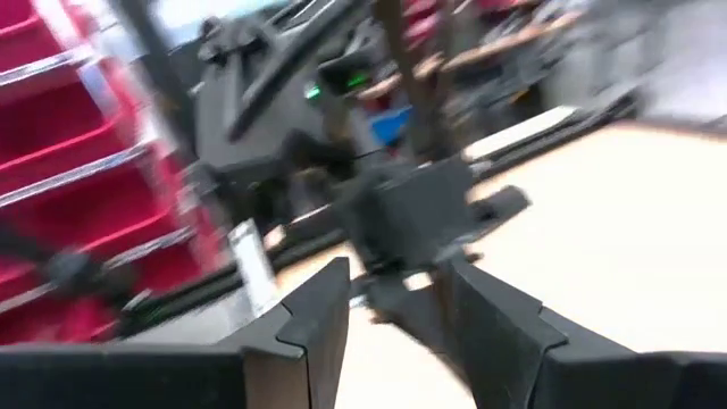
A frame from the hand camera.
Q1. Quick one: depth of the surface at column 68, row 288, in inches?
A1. 21.9 inches

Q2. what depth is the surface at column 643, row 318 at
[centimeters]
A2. 33.9 centimeters

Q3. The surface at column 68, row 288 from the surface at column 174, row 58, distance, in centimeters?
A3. 38.4 centimeters

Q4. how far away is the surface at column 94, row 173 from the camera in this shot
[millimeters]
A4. 1290 millimeters

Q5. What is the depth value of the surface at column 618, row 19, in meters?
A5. 3.176 meters

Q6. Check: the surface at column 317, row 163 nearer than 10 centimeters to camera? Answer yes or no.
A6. no

